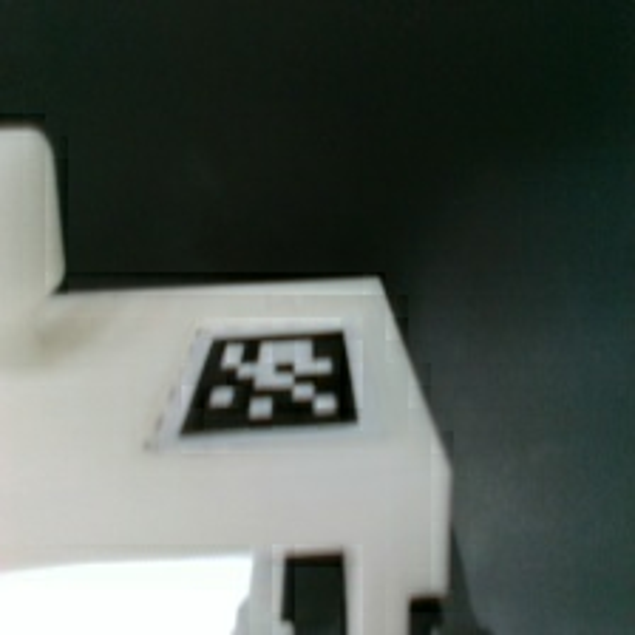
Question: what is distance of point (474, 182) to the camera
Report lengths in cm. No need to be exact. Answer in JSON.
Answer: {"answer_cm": 10}

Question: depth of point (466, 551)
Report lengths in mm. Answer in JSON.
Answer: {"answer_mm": 114}

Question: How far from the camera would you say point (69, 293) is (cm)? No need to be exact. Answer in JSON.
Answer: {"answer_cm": 9}

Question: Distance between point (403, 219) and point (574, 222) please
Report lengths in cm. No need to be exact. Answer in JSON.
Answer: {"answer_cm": 4}

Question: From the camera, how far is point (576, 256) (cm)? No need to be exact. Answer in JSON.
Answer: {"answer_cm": 10}

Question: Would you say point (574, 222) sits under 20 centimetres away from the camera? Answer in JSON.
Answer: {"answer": true}

